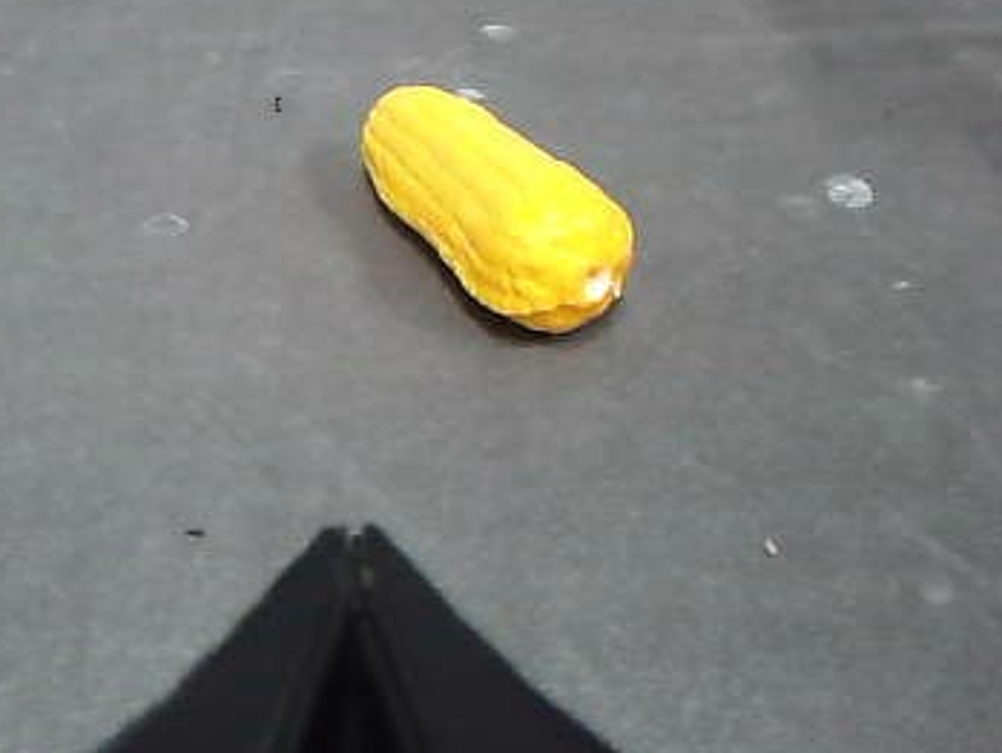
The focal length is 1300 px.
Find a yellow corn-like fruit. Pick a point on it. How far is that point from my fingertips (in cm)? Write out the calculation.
Where the fingertips would meet: at (359, 619), depth ≈ 12.3 cm
Yellow corn-like fruit: at (521, 225), depth ≈ 36.1 cm
Ahead = object depth − fingertip depth = 36.1 − 12.3 = 23.8 cm
Right of the fingertips ≈ 4.7 cm
Down from the fingertips ≈ -5.2 cm
Straight-line distance = √(ahead² + right² + down²) = √(23.8² + 4.7² + (-5.2)²) = 24.8 cm
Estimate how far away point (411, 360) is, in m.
0.366
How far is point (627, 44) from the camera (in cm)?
56.3
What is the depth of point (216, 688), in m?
0.096
